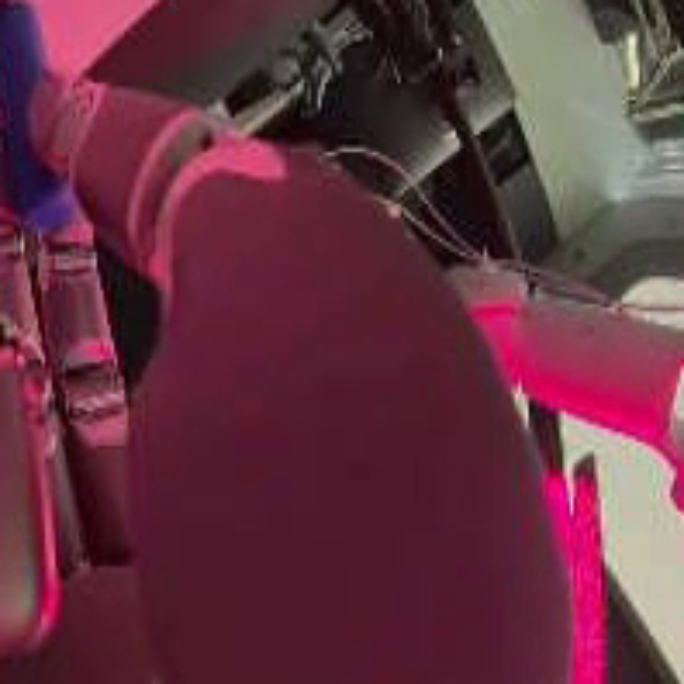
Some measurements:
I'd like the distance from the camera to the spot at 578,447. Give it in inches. 23.6 in
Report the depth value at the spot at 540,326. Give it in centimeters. 48.3 cm
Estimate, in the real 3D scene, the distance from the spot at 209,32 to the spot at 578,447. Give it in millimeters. 584 mm
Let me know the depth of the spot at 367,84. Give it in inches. 57.1 in
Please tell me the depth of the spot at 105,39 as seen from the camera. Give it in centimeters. 17.0 cm
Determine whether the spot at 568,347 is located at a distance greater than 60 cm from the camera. no
